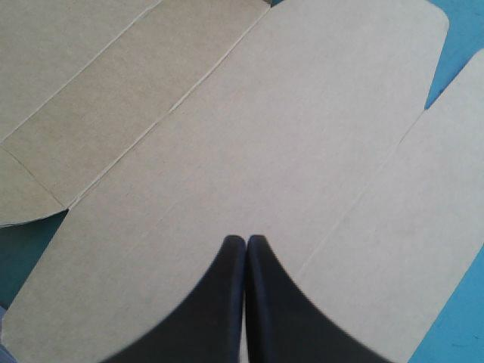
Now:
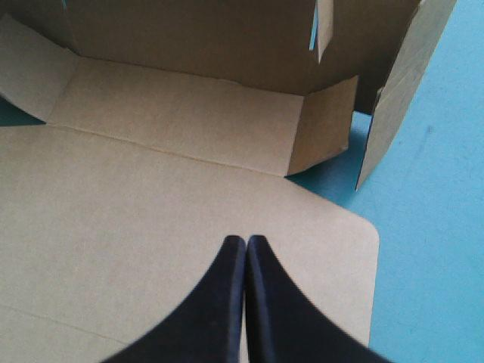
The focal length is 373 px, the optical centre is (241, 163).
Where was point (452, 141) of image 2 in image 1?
out of view
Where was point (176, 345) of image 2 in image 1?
on the gripper
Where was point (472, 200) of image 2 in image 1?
out of view
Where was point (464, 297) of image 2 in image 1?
out of view
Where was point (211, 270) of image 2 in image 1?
on the gripper
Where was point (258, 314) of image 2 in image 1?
on the gripper
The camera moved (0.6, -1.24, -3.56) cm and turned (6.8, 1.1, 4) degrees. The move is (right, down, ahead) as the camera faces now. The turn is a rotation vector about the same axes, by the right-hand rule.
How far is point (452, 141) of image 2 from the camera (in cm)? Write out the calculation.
Match in image 1: out of view, so can't triangulate
Depth ~ 39.9 cm
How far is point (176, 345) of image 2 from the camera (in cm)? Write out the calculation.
Match in image 1: it moves with the camera, so can't triangulate
Depth ~ 6.4 cm
